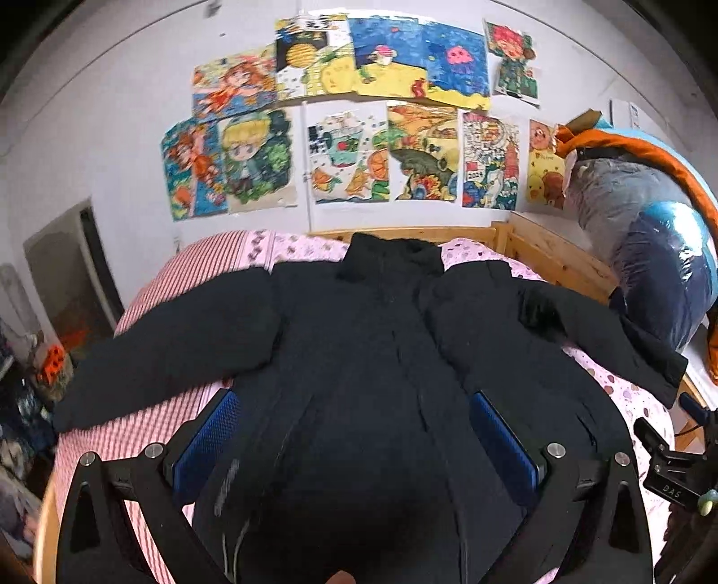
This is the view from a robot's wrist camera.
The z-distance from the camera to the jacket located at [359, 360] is 37.3cm.
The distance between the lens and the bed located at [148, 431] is 23.0cm.
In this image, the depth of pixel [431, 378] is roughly 33.5cm.
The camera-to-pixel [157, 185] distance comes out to 76.9cm.
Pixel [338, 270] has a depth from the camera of 57.0cm.
